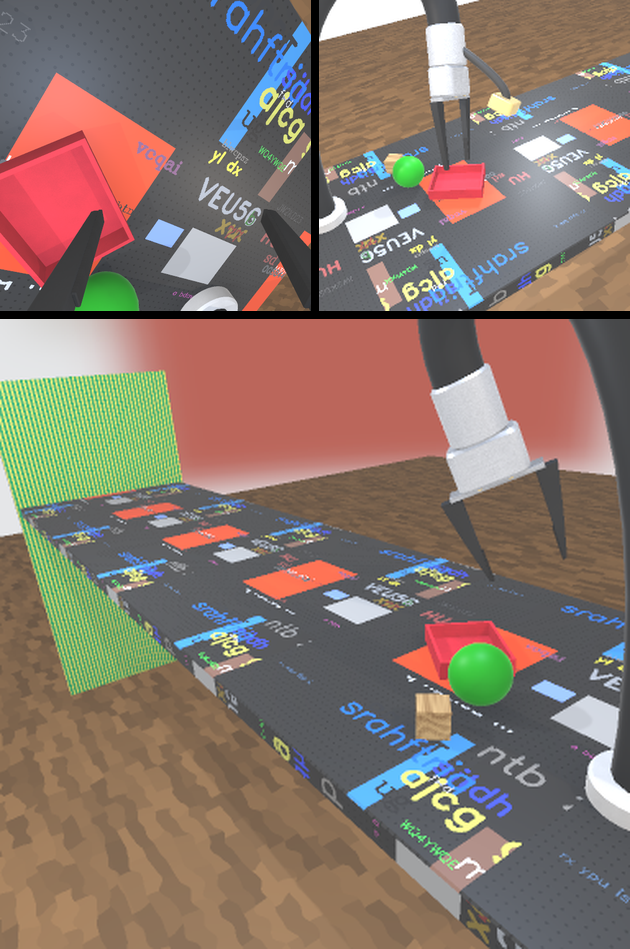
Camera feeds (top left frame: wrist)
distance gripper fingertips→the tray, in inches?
Approximately 5 inches.
